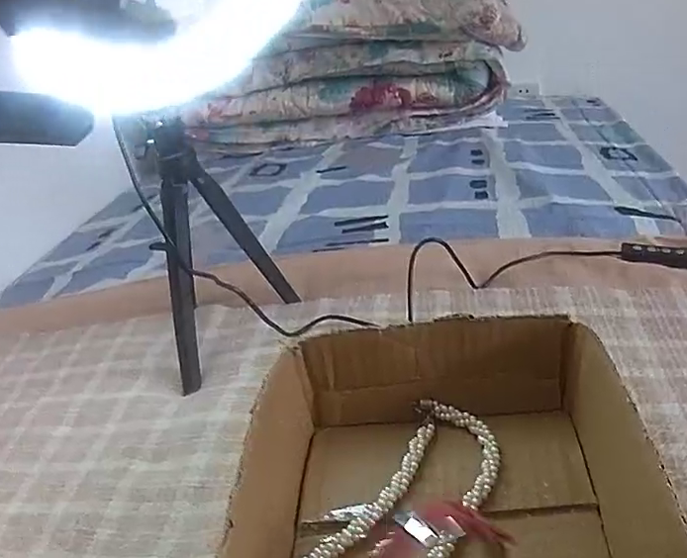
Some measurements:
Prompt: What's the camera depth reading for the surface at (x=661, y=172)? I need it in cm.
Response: Approximately 84 centimeters

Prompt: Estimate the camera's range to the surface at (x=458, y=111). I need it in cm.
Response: Approximately 114 centimeters

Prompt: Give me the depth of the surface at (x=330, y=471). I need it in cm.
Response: Approximately 33 centimeters

